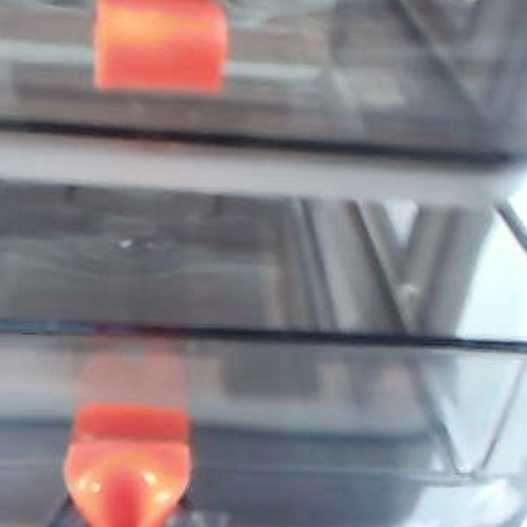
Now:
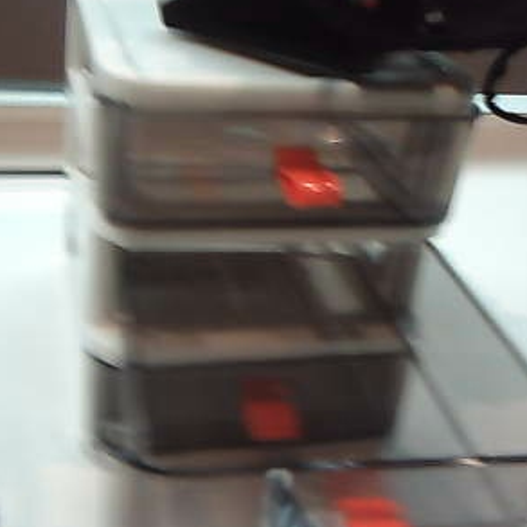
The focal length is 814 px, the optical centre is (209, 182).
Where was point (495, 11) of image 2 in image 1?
moved
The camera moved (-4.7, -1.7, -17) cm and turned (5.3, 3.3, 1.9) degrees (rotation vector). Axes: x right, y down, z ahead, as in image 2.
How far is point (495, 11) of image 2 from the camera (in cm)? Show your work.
In image 1: it moved, so can't triangulate
Depth ≈ 25.1 cm
